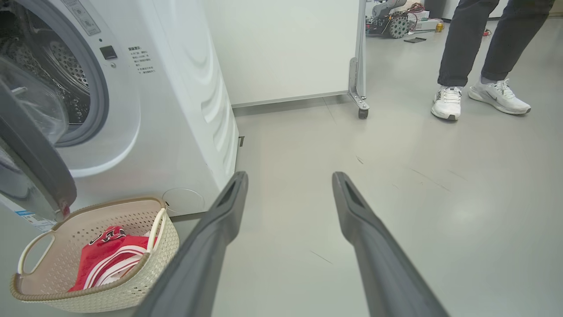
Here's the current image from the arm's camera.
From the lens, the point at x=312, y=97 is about 112.7 cm away.
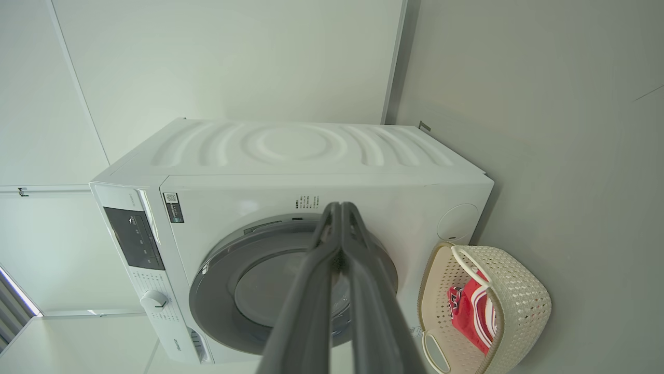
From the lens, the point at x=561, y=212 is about 37.0 cm away.
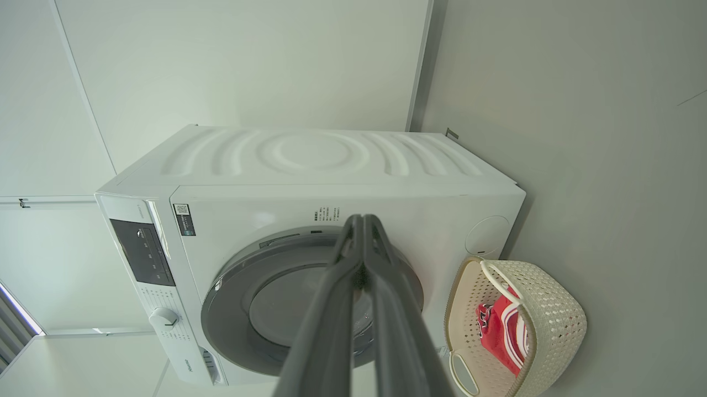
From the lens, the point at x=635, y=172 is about 32.1 cm away.
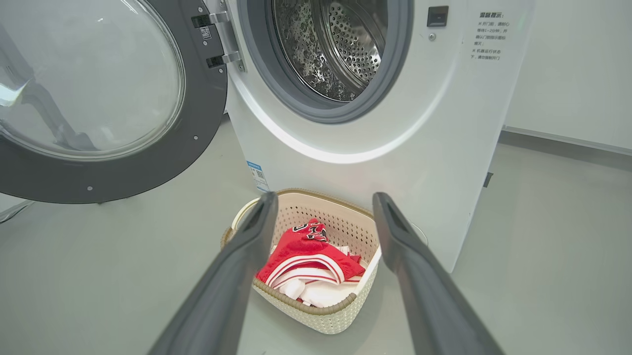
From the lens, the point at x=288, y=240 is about 49.1 cm away.
